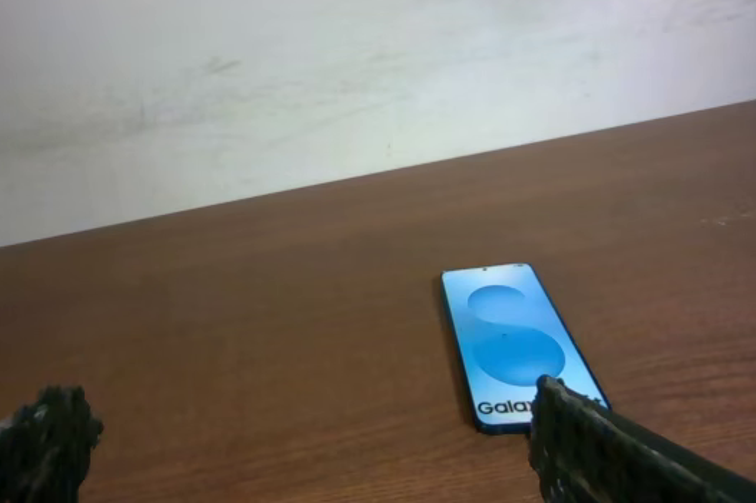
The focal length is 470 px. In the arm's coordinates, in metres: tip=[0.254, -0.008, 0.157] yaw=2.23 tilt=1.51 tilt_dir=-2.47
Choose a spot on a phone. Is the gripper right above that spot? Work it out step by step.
Phone: pixel (517, 344)
Spot straight below the gripper: below the image
Error right in the image ≈ 0.113 m
Error up in the image ≈ 0.175 m
Image right, in the arm's axes = (cos(yaw), sin(yaw)) = (cos(2.23), sin(2.23)) = (-0.612, 0.790)
Image up, in the arm's axes = (-sin(yaw), cos(yaw)) = (-0.790, -0.612)
Move = error right × image right + error up × image up = 0.113 × (-0.612, 0.790) + 0.175 × (-0.790, -0.612) = (-0.207, -0.018) m
New position = tip + move = (0.254, -0.008) + (-0.207, -0.018) = (0.047, -0.026) m
Distance to move = √((-0.207)² + (-0.018)²) = 0.208 m
Lined up (within 0.02 m)? 0.208 ≥ 0.02, so no
